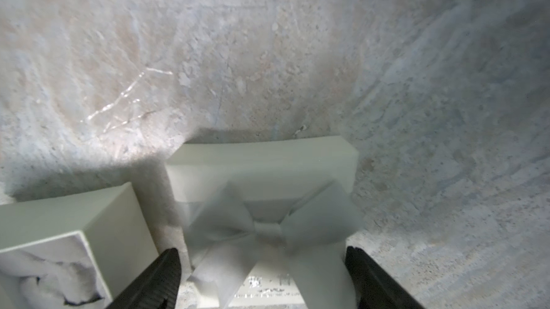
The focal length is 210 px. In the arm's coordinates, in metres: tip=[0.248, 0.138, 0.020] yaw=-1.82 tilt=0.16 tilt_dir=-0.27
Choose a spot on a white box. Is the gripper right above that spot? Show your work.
White box: at (101, 215)
Spot straight below the gripper: (259, 233)
Offset right in the image ≈ -0.063 m
Offset up in the image ≈ 0.026 m
Image right, in the arm's axes = (cos(yaw), sin(yaw)) = (cos(-1.82), sin(-1.82)) = (-0.247, -0.969)
Image up, in the arm's axes = (-sin(yaw), cos(yaw)) = (0.969, -0.247)
Move = offset right × image right + offset up × image up = -0.063 × (-0.247, -0.969) + 0.026 × (0.969, -0.247) = (0.041, 0.055) m
Goal = tip + move = (0.248, 0.138) + (0.041, 0.055) = (0.289, 0.193) m
Length of the move = √(0.041² + 0.055²) = 0.069 m
Lined up (within 0.02 m)? 0.069 ≥ 0.02, so no
